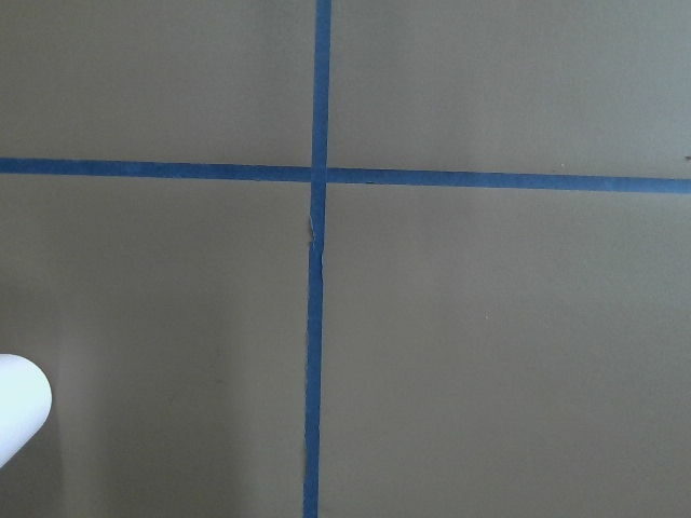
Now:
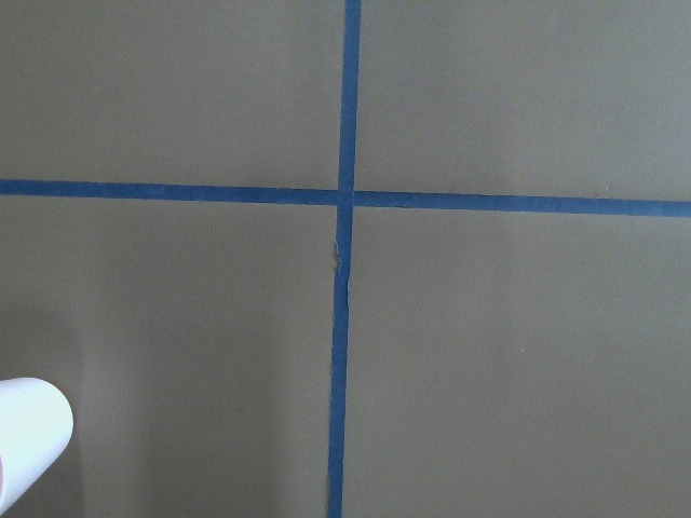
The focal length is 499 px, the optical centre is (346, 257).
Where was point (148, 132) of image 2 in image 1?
[123, 109]
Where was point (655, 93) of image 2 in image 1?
[606, 76]
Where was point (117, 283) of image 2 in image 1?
[94, 259]
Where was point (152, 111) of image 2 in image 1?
[127, 89]
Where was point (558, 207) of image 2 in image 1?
[519, 183]
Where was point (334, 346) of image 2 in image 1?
[309, 318]
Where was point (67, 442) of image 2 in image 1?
[46, 417]
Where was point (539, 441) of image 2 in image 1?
[503, 403]
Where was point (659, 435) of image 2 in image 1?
[612, 394]
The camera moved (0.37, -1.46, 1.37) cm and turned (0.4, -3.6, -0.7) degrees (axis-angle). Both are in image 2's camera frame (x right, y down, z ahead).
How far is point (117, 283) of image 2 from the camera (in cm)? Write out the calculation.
Match in image 1: (94, 259)
Lens distortion: small
With the camera's turn undone = (94, 259) rotated by (-0.4, 3.6, 0.7) degrees = (132, 260)
Disparity in y = 260 − 283 = -23 px
Pixels from centre = 260 − 257 = 3 px
Depth = (focal length × move down − pixels from centre × move ahead) / disparity = (499 × (-1.46) − 3 × 1.37) / (-23) = (-728.54 − 4.11) / (-23) = -732.65 / (-23) = 31.9 cm
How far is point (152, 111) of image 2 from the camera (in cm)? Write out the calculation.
Match in image 1: (127, 89)
Lens distortion: small
With the camera's turn undone = (127, 89) rotated by (-0.4, 3.6, 0.7) degrees = (166, 95)
Disparity in y = 95 − 111 = -16 px
Pixels from centre = 95 − 257 = -162 px
Depth = (focal length × move down − pixels from centre × move ahead) / disparity = (499 × (-1.46) − (-162) × 1.37) / (-16) = (-728.54 − (-221.94)) / (-16) = -506.6 / (-16) = 31.7 cm
